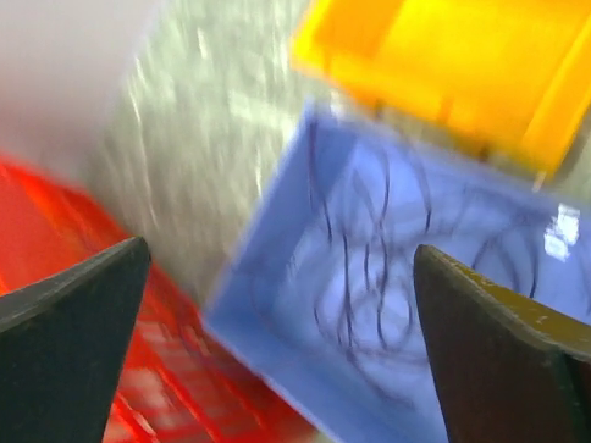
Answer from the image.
Question: Can you see whether the spot at (412, 128) or the spot at (95, 425) is farther from the camera?
Answer: the spot at (412, 128)

Question: the depth at the spot at (261, 322) (inches)?
Answer: 14.8 inches

Question: Estimate the distance that separates the spot at (261, 322) and the spot at (222, 354). In inches, please.
Answer: 1.5 inches

Question: camera to the spot at (330, 11) distance pls
In inches, please.
Answer: 12.7 inches

Question: what depth is the spot at (438, 6) at
In inches, please.
Answer: 14.2 inches

Question: Depth reading at the spot at (344, 266) (inches)?
Answer: 14.1 inches

Question: Can you tell how far the spot at (222, 354) is from the camera (inches)?
Answer: 14.2 inches

